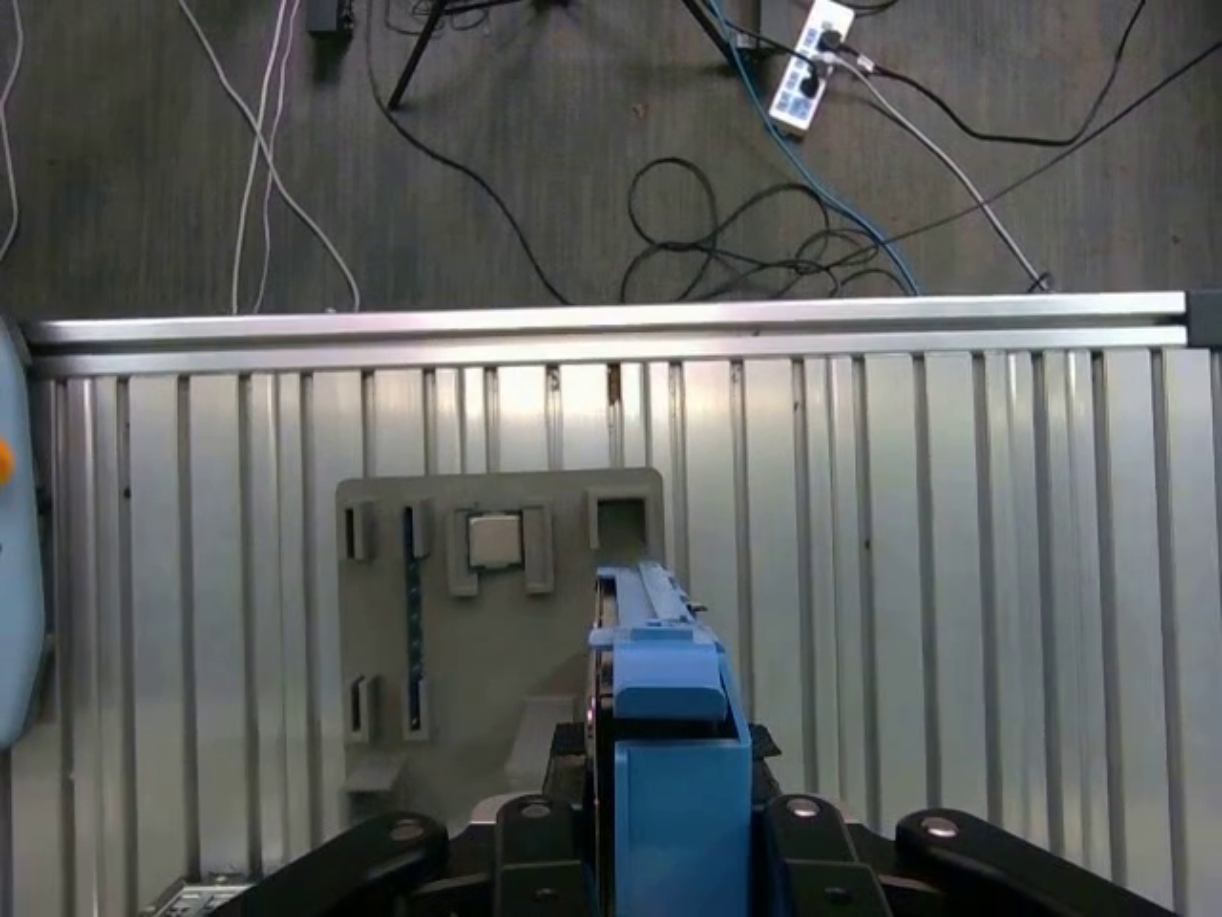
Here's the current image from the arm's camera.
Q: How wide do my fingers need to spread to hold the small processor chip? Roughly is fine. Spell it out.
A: thirty-three millimetres
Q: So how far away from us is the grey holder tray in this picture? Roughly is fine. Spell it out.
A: four hundred seventy-nine millimetres
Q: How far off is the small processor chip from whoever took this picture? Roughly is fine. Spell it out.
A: four hundred seventy-two millimetres
